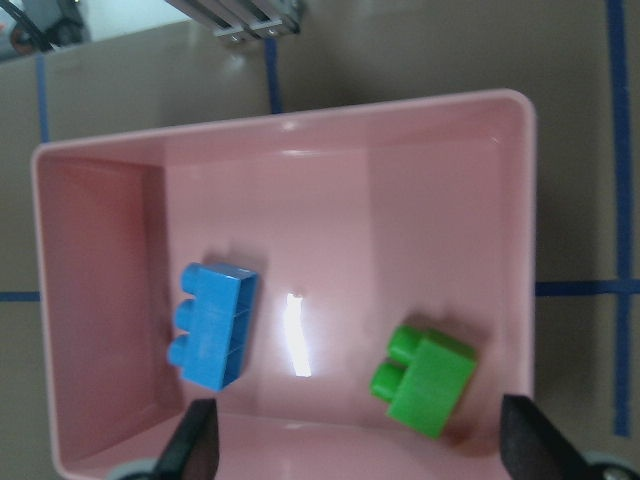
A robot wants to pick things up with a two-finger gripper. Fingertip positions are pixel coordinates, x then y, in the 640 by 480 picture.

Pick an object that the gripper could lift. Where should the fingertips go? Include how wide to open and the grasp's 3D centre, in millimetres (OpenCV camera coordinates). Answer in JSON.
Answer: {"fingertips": [[175, 303], [259, 343]], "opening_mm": 85, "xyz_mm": [-90, 70, 396]}

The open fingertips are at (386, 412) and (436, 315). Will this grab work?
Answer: Yes

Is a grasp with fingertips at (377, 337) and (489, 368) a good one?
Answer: No

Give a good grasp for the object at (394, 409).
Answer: [[373, 345], [472, 397]]

